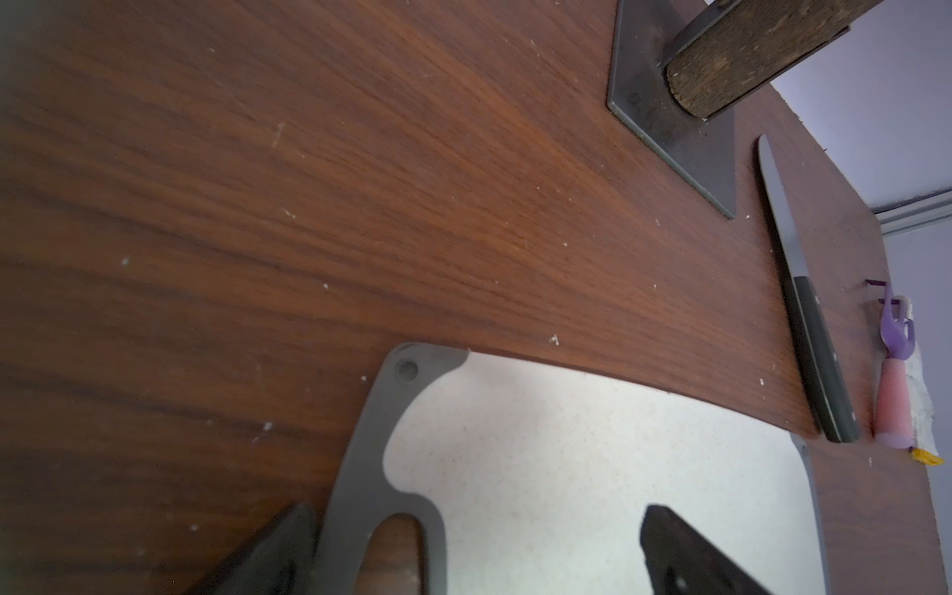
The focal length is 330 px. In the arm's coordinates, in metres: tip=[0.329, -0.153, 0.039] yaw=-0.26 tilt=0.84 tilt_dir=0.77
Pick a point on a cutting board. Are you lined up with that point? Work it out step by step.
Cutting board: at (527, 457)
Spot straight below the gripper: (445, 490)
Offset right in the picture ~ 0.033 m
Offset up in the picture ~ 0.008 m
Picture right, in the arm's axes = (cos(yaw), sin(yaw)) = (cos(-0.26), sin(-0.26)) = (0.966, -0.257)
Picture up, in the arm's axes = (-sin(yaw), cos(yaw)) = (0.257, 0.966)
Move = offset right * picture right + offset up * picture up = 0.033 * (0.966, -0.257) + 0.008 * (0.257, 0.966) = (0.034, -0.001) m
New position = tip + move = (0.329, -0.153) + (0.034, -0.001) = (0.363, -0.154) m
Length of the move = sqrt(0.034**2 + (-0.001)**2) = 0.034 m
Lined up (within 0.02 m)? 0.034 >= 0.02, so no
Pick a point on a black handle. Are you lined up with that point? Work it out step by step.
Black handle: at (824, 385)
Spot straight below the gripper: (445, 490)
Offset right in the picture ~ 0.327 m
Offset up in the picture ~ 0.038 m
Picture right, in the arm's axes = (cos(yaw), sin(yaw)) = (cos(-0.26), sin(-0.26)) = (0.966, -0.257)
Picture up, in the arm's axes = (-sin(yaw), cos(yaw)) = (0.257, 0.966)
Move = offset right * picture right + offset up * picture up = 0.327 * (0.966, -0.257) + 0.038 * (0.257, 0.966) = (0.326, -0.047) m
New position = tip + move = (0.329, -0.153) + (0.326, -0.047) = (0.655, -0.200) m
Length of the move = sqrt(0.326**2 + (-0.047)**2) = 0.329 m
Lined up (within 0.02 m)? 0.329 >= 0.02, so no
